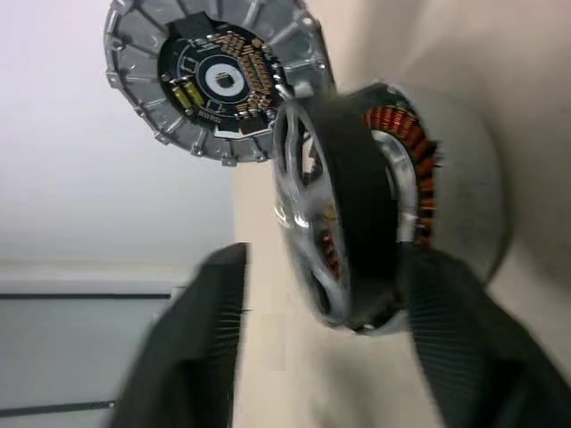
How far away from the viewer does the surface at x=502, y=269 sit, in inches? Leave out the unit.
4.0
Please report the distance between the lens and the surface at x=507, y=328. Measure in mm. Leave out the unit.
68
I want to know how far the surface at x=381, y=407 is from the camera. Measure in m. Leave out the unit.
0.154
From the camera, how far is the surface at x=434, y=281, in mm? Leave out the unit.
80
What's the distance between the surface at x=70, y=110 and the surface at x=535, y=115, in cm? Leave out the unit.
93.2
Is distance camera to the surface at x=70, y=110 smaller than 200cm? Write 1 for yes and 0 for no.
1
